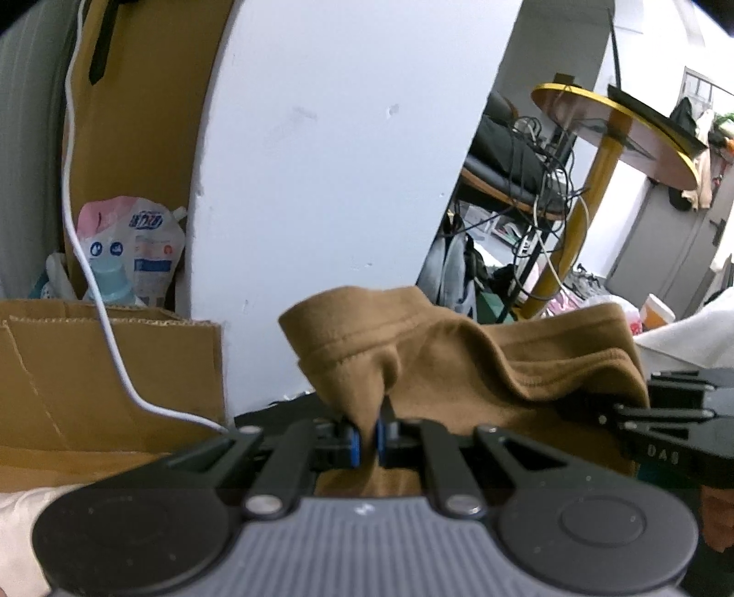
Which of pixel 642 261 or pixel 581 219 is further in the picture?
pixel 642 261

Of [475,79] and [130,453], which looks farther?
[130,453]

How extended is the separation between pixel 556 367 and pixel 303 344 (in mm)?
165

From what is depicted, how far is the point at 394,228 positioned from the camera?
0.323m

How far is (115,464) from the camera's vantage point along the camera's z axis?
1.052ft

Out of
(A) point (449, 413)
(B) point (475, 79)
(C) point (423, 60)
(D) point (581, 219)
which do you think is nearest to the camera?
(A) point (449, 413)

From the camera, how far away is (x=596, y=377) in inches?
7.12

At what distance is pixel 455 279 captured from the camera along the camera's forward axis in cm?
43.9

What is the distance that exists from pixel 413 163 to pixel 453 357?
193mm

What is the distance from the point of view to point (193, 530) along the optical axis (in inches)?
1.83

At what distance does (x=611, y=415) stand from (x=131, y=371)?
39.8 cm

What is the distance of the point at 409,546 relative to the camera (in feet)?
0.155

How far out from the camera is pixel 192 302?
0.902ft

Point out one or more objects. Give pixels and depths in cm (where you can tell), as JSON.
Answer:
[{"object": "white pillar", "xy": [330, 161], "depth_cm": 25.1}, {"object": "yellow-legged round table", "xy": [610, 124], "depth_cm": 57.7}, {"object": "brown fleece garment", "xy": [459, 358], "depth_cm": 18.4}, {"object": "cardboard box", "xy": [110, 368], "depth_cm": 26.5}, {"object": "white cable", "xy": [90, 276]}]

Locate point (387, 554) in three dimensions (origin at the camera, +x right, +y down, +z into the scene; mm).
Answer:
(3, 37, 46)

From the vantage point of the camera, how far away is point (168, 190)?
477 mm

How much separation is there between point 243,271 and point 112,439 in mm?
293

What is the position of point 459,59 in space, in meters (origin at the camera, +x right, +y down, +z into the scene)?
(0.083, -0.236, 0.228)
